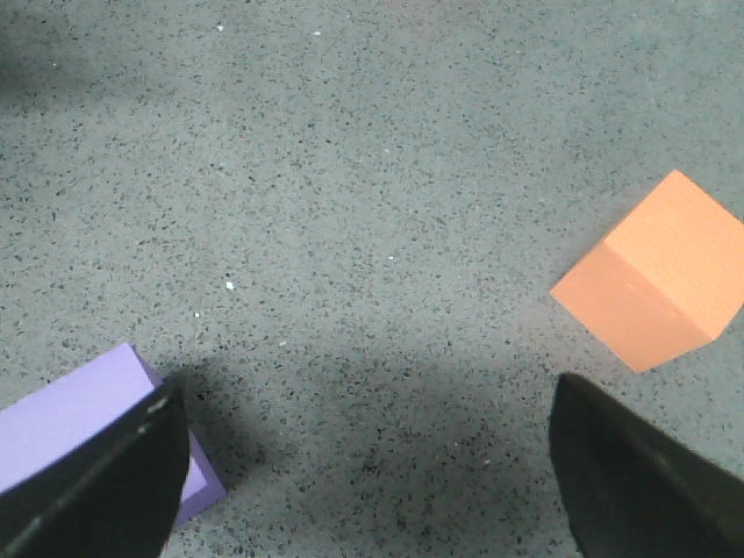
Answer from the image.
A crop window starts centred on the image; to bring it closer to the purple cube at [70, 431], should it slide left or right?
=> left
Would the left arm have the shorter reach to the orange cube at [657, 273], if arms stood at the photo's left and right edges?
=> no
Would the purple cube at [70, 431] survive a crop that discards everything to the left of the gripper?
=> no
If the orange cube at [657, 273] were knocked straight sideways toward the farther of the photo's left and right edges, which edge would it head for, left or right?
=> left
